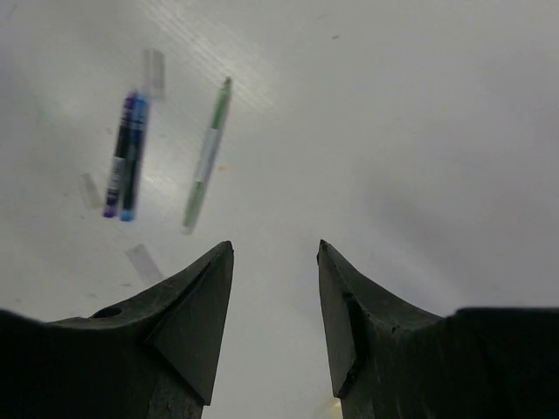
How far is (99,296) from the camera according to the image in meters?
0.340

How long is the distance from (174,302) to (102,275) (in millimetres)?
296

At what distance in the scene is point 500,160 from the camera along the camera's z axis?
0.979 ft

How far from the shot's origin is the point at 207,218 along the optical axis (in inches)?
12.59

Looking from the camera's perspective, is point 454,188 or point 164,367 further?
point 454,188

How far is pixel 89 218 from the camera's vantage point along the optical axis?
0.325m

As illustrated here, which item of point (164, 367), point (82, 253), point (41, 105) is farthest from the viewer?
point (82, 253)

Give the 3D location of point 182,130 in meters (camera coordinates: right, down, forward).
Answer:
(-0.093, -0.069, 0.305)

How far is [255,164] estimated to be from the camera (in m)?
0.308

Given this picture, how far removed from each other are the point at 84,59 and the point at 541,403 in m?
0.364

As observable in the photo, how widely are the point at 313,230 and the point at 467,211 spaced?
0.140 metres

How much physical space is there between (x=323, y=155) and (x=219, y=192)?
10.0 cm

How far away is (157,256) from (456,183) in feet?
0.931

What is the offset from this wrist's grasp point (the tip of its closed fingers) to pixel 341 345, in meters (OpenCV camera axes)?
(0.020, 0.018, -0.059)

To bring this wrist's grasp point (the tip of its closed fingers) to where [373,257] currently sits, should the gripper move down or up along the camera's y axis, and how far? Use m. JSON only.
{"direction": "down", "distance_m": 0.028}

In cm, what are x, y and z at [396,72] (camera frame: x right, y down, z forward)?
(9.3, -11.4, 28.8)

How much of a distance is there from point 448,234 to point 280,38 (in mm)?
227

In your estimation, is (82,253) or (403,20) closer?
(403,20)

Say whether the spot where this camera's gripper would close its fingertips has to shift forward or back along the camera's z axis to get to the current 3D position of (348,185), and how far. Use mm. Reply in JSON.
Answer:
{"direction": "forward", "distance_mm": 159}

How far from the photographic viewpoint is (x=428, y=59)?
0.285 m

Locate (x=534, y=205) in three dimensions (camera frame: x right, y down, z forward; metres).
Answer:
(0.223, -0.002, 0.304)

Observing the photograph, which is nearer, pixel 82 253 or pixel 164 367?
pixel 164 367

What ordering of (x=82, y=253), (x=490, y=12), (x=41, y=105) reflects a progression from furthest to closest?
1. (x=82, y=253)
2. (x=41, y=105)
3. (x=490, y=12)

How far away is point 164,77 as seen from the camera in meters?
0.297

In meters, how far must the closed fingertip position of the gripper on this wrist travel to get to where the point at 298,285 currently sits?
0.188

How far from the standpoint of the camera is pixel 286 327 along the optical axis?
0.337 m

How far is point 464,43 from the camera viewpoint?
0.925ft
